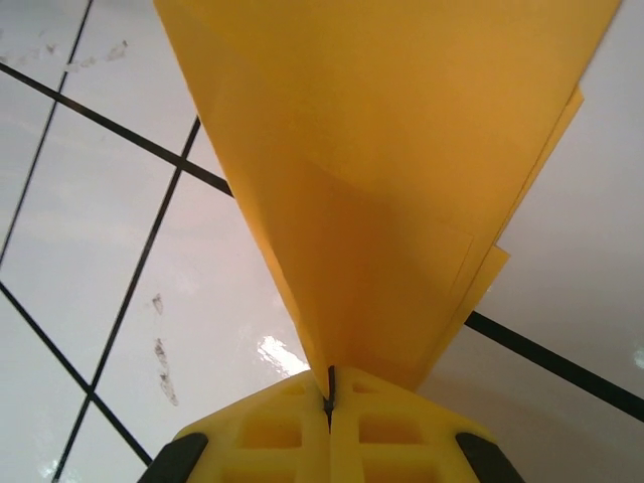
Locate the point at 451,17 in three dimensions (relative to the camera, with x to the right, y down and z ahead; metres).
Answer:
(0.033, -0.057, 0.099)

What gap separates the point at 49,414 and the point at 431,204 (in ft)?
0.602

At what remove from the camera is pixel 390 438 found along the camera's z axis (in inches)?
2.77

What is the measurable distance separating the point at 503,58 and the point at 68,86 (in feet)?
0.634

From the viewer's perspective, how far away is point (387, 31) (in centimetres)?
10.7

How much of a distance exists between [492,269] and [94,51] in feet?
0.639

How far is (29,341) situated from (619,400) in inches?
8.85

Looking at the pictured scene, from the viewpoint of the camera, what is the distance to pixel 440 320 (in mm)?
98

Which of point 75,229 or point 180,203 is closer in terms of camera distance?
point 180,203

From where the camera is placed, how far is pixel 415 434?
0.068m

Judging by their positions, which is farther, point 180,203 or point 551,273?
point 180,203

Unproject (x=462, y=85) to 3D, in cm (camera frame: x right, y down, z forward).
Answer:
(3.5, -4.0, 9.7)

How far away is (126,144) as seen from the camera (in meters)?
0.164

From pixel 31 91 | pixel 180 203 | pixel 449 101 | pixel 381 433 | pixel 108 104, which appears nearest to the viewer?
pixel 381 433

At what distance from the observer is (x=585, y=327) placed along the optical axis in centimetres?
8.4

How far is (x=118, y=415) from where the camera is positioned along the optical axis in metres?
0.151

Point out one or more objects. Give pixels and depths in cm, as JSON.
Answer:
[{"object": "paper", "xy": [382, 181], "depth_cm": 10.6}]

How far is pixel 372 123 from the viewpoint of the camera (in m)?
0.108
